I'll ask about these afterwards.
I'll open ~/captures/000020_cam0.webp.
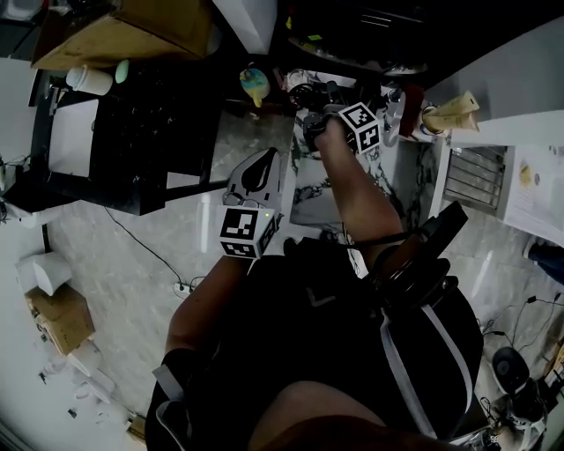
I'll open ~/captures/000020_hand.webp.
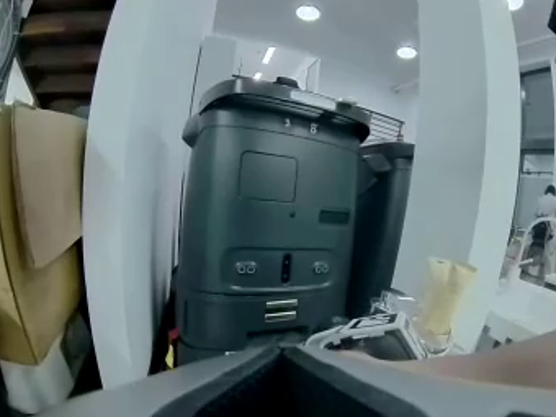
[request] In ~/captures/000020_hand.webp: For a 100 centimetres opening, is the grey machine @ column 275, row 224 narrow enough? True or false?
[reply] true
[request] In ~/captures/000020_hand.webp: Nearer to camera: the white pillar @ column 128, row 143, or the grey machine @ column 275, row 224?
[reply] white pillar
